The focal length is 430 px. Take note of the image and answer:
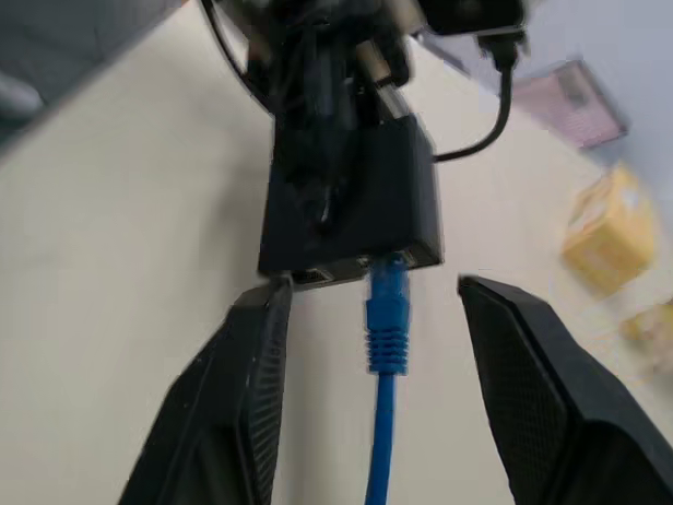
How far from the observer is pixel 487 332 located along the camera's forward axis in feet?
0.28

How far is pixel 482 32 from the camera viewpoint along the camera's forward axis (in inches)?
6.94

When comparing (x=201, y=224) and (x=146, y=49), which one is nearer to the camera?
(x=201, y=224)

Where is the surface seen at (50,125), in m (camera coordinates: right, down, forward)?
(-0.154, -0.068, 0.228)

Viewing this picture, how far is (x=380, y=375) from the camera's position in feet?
0.44

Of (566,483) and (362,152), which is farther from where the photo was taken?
(362,152)

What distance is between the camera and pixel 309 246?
0.15 m

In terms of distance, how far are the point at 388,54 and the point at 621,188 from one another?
1.520 ft

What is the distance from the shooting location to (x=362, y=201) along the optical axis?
14.6 cm

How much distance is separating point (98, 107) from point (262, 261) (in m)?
0.17

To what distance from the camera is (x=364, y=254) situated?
14.0 centimetres

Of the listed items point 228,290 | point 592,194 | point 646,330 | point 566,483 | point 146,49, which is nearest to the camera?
point 566,483

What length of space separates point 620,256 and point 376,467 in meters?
0.42

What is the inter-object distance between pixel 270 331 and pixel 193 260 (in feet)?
0.53

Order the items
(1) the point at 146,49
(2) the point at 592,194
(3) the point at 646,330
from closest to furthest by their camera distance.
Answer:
(1) the point at 146,49, (3) the point at 646,330, (2) the point at 592,194

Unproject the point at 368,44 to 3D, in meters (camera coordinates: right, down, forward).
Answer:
(0.012, -0.078, 0.161)

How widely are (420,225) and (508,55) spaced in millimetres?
102

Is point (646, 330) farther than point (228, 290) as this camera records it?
Yes

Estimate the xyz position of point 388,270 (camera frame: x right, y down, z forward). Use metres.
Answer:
(0.017, 0.006, 0.139)

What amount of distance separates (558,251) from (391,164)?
399mm

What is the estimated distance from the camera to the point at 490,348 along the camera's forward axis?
3.31 inches

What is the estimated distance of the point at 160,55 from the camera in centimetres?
30.8

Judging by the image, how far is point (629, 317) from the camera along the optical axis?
0.47 metres
